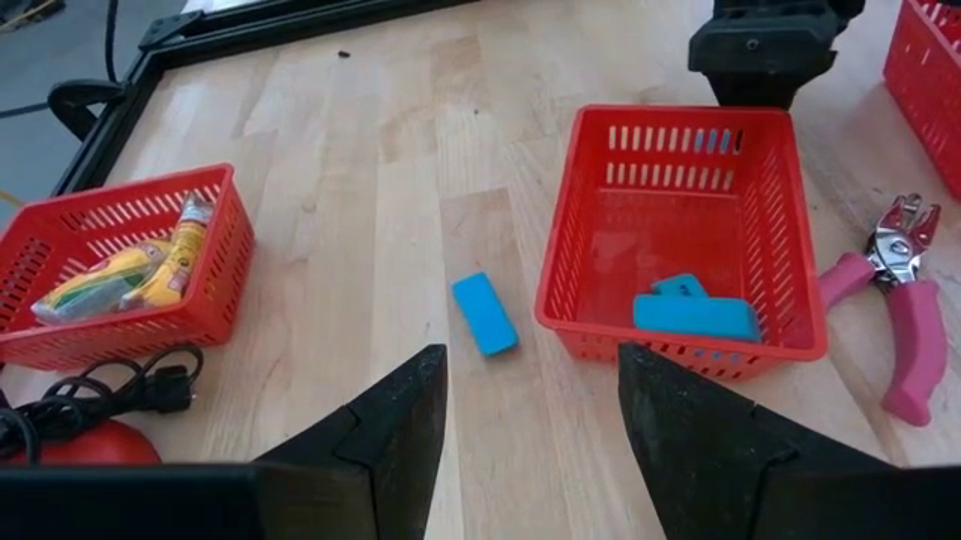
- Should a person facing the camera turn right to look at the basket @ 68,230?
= yes
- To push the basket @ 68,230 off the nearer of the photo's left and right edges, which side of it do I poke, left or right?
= right
